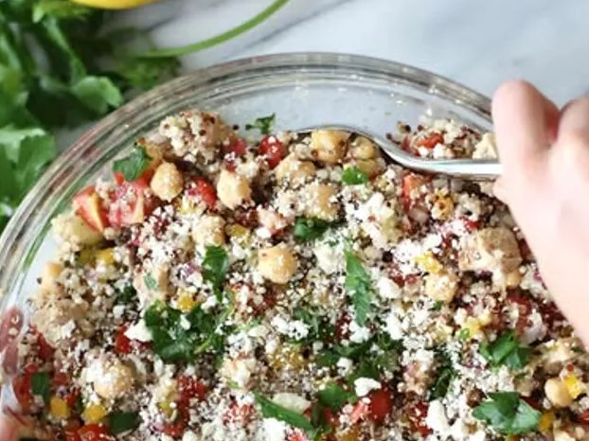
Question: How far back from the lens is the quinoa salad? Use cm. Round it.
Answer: 77 cm

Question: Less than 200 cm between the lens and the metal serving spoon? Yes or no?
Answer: yes

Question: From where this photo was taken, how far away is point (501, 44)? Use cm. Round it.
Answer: 88 cm

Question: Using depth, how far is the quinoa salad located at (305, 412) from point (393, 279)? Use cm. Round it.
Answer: 6 cm

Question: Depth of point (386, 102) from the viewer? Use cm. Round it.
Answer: 84 cm

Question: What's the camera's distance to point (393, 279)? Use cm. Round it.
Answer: 77 cm

